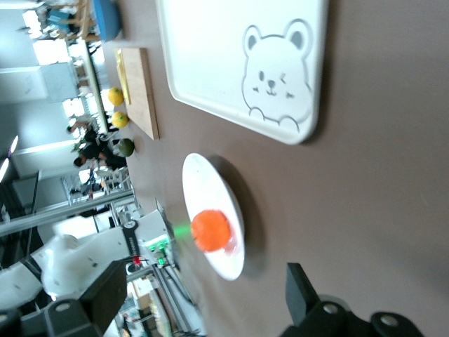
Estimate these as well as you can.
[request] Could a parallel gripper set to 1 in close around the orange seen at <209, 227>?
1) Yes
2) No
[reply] 2) No
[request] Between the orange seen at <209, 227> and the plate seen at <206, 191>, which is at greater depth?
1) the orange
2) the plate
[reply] 2) the plate
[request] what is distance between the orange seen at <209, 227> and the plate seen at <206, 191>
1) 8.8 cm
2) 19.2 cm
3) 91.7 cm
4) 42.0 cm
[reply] 1) 8.8 cm
